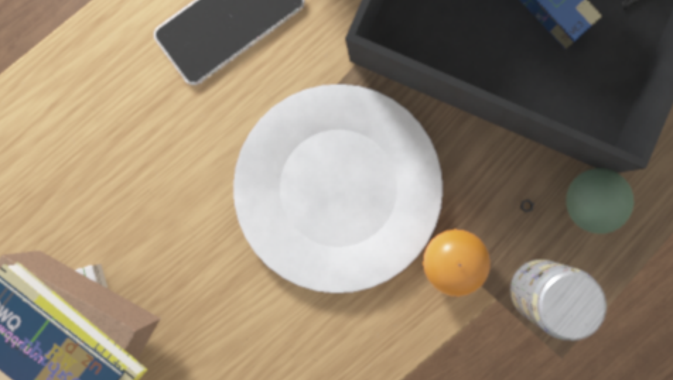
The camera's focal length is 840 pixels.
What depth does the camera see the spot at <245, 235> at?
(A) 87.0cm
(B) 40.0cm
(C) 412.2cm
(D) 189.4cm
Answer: A
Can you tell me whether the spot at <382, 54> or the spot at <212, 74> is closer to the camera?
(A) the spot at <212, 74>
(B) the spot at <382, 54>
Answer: B
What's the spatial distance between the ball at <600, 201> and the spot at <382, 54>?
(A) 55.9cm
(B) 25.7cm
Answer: B
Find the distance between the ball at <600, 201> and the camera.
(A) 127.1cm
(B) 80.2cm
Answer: B
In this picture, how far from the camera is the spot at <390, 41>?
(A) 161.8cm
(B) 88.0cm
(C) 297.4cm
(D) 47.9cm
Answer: B
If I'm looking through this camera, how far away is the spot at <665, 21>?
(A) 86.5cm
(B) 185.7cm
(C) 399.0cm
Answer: A
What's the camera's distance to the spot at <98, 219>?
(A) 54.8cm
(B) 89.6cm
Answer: B
